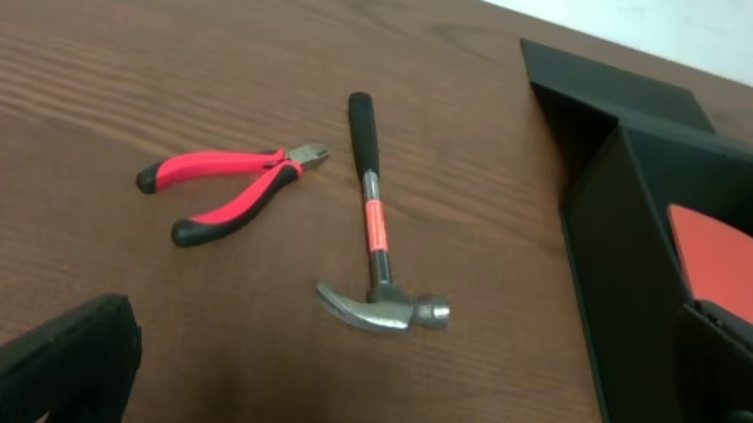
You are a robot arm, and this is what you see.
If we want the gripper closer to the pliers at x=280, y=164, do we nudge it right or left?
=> Left
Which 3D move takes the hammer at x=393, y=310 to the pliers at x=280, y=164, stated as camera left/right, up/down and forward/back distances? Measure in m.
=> 0.066 m to the left, 0.069 m up, 0.050 m forward
